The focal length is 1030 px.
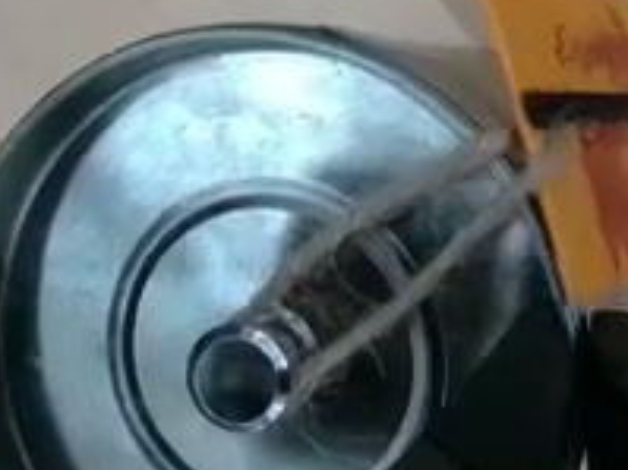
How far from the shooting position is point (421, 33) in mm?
188

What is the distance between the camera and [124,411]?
143 millimetres

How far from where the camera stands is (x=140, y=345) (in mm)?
141

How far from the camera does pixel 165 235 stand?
0.138 meters

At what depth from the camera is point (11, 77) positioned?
22.2cm

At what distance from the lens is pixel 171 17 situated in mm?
207

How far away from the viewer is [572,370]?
0.088 meters

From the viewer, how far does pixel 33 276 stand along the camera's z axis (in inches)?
5.71

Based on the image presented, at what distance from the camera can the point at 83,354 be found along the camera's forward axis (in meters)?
0.144
